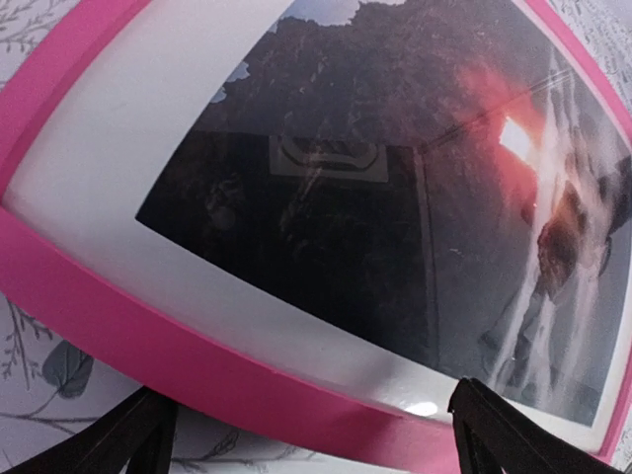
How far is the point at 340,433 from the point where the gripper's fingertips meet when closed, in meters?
0.01

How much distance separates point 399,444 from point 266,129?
119mm

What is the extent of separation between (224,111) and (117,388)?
0.330 ft

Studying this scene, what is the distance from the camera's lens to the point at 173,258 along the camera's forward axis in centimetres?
9.6

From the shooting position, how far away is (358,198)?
0.12 m

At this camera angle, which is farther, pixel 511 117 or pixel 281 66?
pixel 511 117

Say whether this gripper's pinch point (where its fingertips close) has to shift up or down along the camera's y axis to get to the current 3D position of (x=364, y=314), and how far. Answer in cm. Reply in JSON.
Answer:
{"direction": "up", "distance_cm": 2.4}

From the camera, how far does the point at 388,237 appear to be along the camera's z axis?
11.9 centimetres

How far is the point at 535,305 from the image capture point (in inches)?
5.59

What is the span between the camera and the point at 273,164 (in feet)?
0.36

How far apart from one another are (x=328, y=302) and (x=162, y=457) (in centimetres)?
7.4

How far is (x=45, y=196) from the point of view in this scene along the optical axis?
86 millimetres

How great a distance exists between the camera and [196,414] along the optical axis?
0.321ft

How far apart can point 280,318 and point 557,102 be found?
22.8cm

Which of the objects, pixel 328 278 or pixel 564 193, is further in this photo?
pixel 564 193

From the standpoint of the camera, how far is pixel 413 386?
113 mm

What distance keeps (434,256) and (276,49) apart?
100mm

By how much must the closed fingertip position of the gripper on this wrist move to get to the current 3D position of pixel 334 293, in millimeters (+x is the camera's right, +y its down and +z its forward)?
(7, -32, 16)

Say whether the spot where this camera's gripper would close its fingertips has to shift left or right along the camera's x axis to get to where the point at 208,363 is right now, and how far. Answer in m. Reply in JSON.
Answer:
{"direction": "left", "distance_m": 0.029}

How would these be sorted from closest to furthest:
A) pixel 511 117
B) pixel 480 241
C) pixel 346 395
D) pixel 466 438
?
pixel 466 438 < pixel 346 395 < pixel 480 241 < pixel 511 117

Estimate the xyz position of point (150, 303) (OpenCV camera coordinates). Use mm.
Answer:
(-48, 21, 91)

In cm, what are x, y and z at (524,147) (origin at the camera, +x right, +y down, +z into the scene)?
(11.6, -4.6, 15.5)

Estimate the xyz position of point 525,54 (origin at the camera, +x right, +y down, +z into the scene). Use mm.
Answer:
(144, -120, 175)

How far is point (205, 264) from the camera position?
0.323 feet

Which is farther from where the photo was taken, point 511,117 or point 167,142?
point 511,117

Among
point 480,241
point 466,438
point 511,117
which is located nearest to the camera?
point 466,438

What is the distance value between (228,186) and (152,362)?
58 mm
